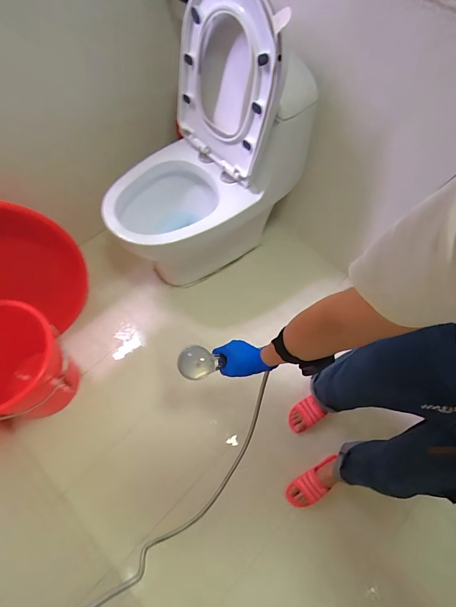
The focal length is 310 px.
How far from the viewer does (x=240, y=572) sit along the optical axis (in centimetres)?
97.0

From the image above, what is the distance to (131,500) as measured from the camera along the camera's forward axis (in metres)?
0.978

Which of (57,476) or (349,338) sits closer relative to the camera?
(349,338)

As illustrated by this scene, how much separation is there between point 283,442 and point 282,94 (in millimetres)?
1117

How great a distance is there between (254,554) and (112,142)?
1657 mm

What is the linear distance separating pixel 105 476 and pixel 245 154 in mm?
1136

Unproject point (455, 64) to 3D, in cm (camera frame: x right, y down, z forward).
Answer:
(50.5, -52.6, 75.2)

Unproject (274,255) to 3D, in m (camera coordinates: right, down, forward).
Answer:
(0.236, -0.236, 1.641)

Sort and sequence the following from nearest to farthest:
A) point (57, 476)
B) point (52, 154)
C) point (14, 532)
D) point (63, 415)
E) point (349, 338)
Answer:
point (349, 338), point (14, 532), point (57, 476), point (63, 415), point (52, 154)

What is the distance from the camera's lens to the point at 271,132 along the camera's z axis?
981 mm

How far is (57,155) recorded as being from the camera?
135.0 centimetres

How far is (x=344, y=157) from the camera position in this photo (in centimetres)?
121.4

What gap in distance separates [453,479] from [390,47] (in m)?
0.962

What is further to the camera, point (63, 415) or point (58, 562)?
point (63, 415)

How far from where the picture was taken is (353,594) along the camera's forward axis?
100.6 centimetres

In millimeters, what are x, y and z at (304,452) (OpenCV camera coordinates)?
(281, 557, 1117)

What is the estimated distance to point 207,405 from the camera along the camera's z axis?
1.134 metres

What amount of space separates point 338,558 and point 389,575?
0.632ft

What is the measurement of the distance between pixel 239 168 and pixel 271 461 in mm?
1031

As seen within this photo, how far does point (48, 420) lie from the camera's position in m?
1.040

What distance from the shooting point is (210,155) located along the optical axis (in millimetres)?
1148

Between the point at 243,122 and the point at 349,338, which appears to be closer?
the point at 349,338

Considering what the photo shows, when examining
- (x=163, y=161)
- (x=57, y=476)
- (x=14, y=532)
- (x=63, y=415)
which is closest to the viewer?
(x=14, y=532)
